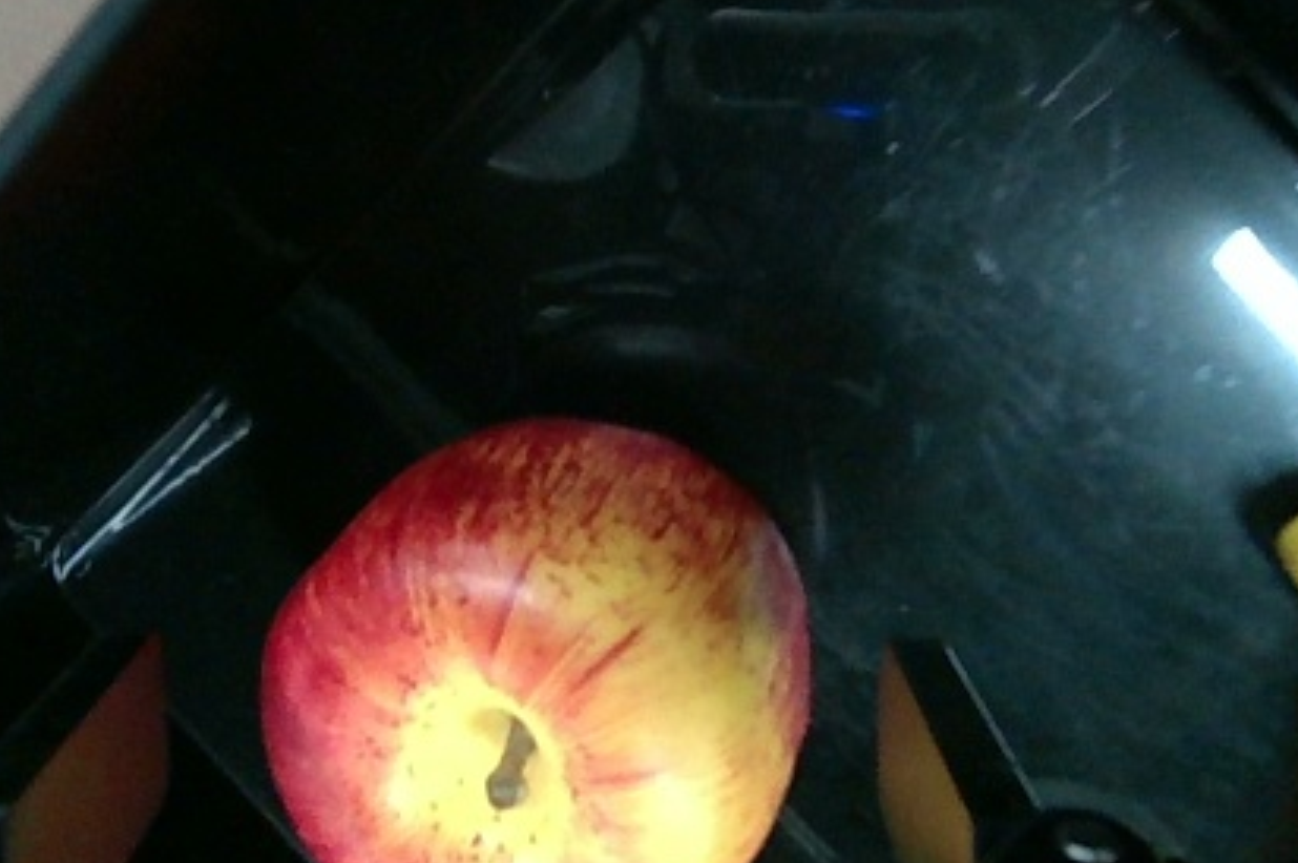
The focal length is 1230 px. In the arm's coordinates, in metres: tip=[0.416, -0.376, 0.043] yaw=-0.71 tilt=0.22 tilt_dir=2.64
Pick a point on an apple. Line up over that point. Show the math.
Apple: at (537, 694)
Going straight down, the gripper lands at: (522, 717)
Error right in the picture: about 0.008 m
Error up in the picture: about 0.014 m
Picture right, in the arm's axes = (cos(yaw), sin(yaw)) = (cos(-0.71), sin(-0.71)) = (0.758, -0.652)
Picture up, in the arm's axes = (-sin(yaw), cos(yaw)) = (0.652, 0.758)
Move = error right * picture right + error up * picture up = 0.008 * (0.758, -0.652) + 0.014 * (0.652, 0.758) = (0.015, 0.005) m
Target = tip + move = (0.416, -0.376) + (0.015, 0.005) = (0.431, -0.371) m
Distance to move = sqrt(0.015^2 + 0.005^2) = 0.016 m
Already lined up (within 0.02 m)? 0.016 < 0.02, so yes
